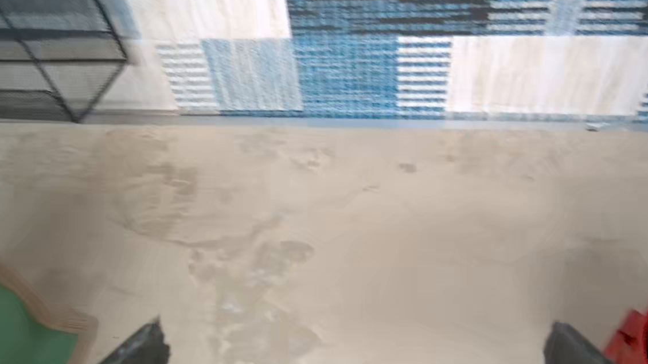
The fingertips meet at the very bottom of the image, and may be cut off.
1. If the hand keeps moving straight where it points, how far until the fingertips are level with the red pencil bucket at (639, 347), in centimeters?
Approximately 8.0 cm.
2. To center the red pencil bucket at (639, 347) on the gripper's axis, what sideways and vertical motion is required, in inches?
6.2 in right, 4.3 in down.
